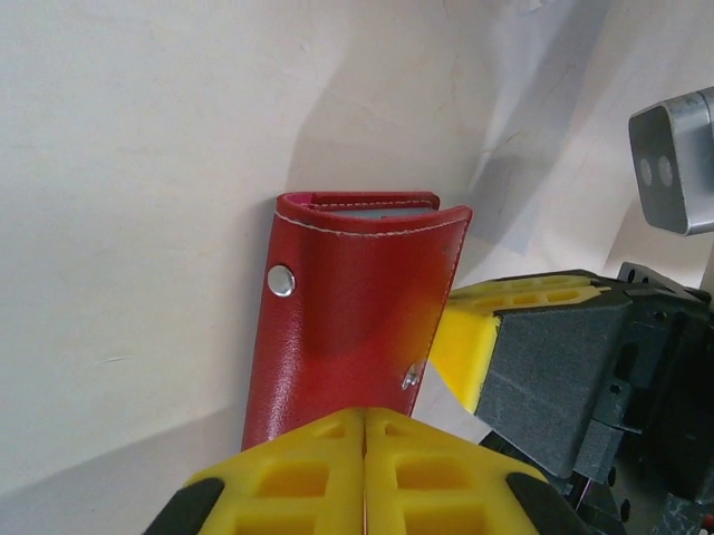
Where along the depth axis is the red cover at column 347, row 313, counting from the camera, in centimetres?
9.7 centimetres.
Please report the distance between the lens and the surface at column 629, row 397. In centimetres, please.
13.5 centimetres.
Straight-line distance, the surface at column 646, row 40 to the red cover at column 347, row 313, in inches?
13.4 inches.
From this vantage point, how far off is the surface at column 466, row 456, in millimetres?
70 millimetres.
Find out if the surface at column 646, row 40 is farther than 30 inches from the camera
No.
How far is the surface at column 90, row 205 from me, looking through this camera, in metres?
0.067 metres.
